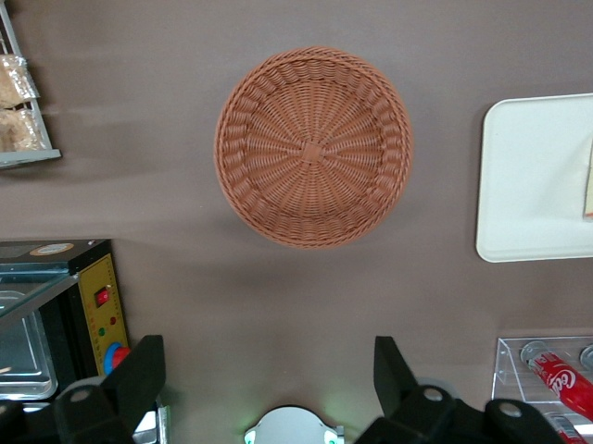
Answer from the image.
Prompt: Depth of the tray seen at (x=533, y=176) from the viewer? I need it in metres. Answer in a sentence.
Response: From the lens, the tray seen at (x=533, y=176) is about 0.578 m away.

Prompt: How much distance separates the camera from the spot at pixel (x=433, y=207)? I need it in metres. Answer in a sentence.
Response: From the lens, the spot at pixel (x=433, y=207) is about 0.601 m away.

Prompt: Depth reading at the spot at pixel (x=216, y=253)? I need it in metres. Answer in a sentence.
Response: The depth of the spot at pixel (x=216, y=253) is 0.640 m.

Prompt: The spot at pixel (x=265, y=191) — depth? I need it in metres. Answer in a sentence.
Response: The estimated depth of the spot at pixel (x=265, y=191) from the camera is 0.595 m.

